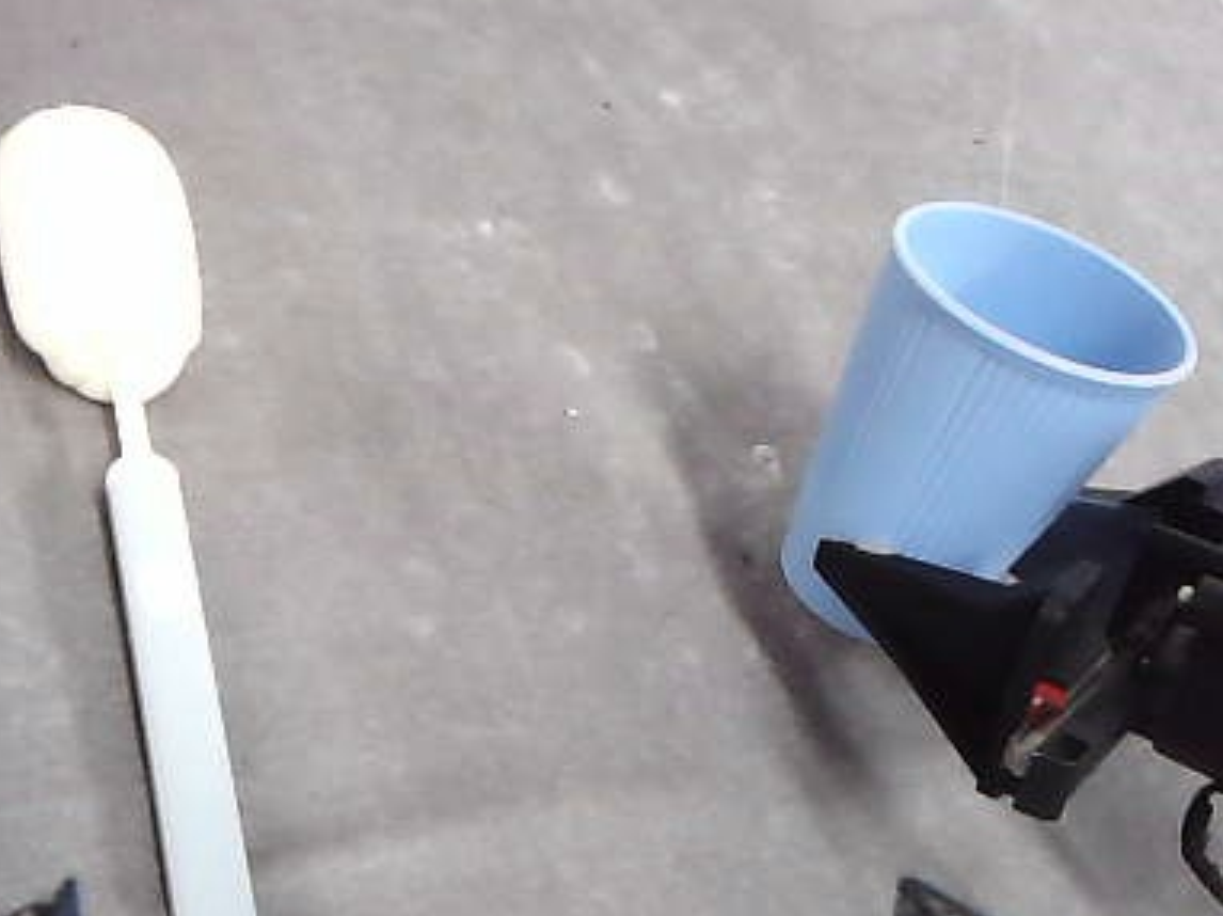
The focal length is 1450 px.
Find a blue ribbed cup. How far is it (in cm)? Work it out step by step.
Position in the image: (1013, 350)
Opposite edges: (839, 389), (1086, 478)
Span in the image = sqrt((1086 - 839)**2 + (478 - 389)**2) = 263 px
Actual span ~ 6.6 cm
Depth = focal length * actual span / span in the image = 1450 * 6.6 / 263 = 36.4 cm
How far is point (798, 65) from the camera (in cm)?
70.5
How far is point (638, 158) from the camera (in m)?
0.61
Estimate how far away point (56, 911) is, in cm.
12.8
